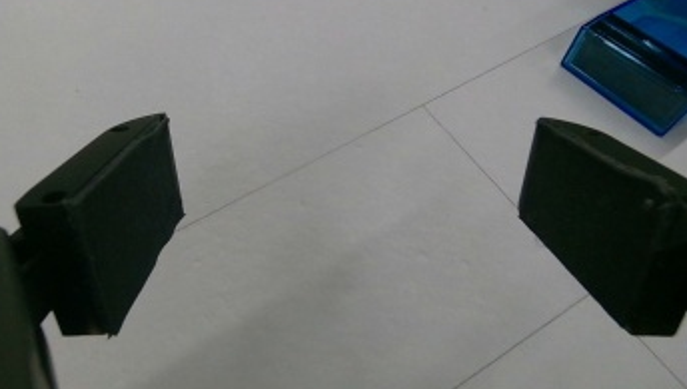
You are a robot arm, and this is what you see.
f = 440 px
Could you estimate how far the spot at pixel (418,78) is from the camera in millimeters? 193 millimetres
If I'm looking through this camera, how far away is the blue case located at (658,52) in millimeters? 169 millimetres
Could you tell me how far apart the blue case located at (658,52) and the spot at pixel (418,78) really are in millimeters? 90 millimetres
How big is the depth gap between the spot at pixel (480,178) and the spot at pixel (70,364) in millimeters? 33 millimetres
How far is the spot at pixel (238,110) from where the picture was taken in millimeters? 186 millimetres
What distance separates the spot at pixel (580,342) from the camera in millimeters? 139 millimetres
